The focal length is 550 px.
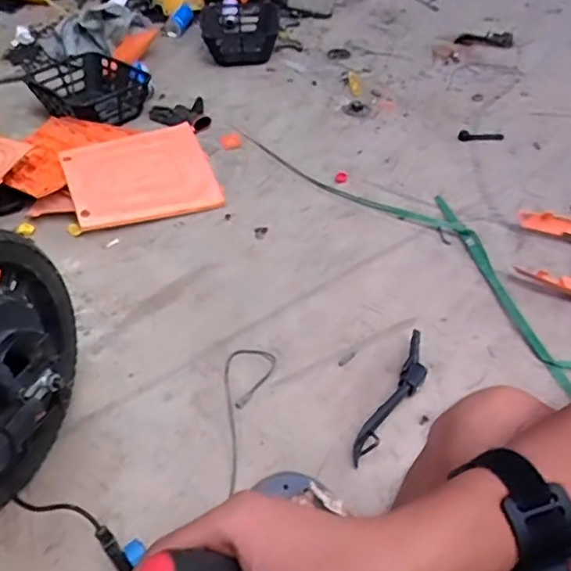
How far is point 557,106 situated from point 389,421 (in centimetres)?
150.6

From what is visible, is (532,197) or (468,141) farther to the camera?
(468,141)

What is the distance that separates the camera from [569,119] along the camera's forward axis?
187.7 cm

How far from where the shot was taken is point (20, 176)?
51.73 inches

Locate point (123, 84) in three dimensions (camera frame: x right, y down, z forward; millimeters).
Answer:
(-507, -632, 1738)

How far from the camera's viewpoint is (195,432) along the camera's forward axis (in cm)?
89.7

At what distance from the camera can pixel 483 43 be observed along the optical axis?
2286mm

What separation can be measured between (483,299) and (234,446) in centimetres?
58.9

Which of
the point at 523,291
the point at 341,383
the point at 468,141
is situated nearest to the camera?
the point at 341,383

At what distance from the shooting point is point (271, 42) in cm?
197.1

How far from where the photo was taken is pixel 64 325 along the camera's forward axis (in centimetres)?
86.9

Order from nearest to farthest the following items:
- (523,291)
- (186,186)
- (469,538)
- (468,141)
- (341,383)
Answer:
(469,538), (341,383), (523,291), (186,186), (468,141)

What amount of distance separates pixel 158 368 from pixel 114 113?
96.1 cm

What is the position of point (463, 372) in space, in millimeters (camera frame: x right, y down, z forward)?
(319, 156, 991)

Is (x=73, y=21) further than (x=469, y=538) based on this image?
Yes

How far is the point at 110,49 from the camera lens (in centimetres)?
195.1

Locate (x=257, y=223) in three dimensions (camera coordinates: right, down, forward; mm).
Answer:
(-66, -147, 1306)

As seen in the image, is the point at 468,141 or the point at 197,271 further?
the point at 468,141

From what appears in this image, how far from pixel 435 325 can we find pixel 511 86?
136.9 cm

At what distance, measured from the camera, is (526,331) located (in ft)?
3.45

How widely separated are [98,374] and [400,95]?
138.4 centimetres

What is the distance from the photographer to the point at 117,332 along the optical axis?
1.05 m

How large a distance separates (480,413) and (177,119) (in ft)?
4.75
